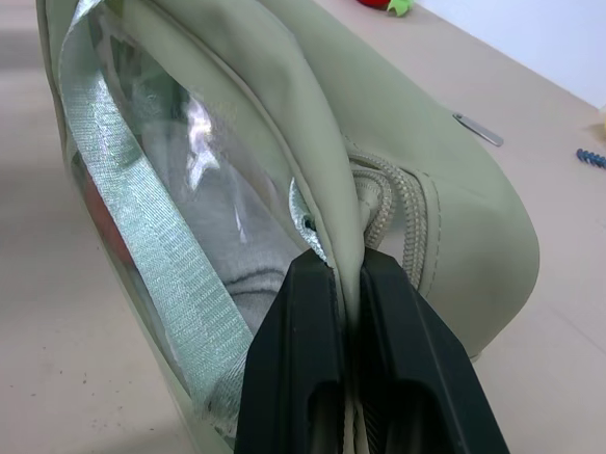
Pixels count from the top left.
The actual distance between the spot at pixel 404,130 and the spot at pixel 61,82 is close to 14.1 centimeters.
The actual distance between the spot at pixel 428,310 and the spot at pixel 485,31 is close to 66.9 centimeters.
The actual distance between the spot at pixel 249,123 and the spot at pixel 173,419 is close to 15.0 centimeters.
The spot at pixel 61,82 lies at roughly 16.4 centimeters from the camera.
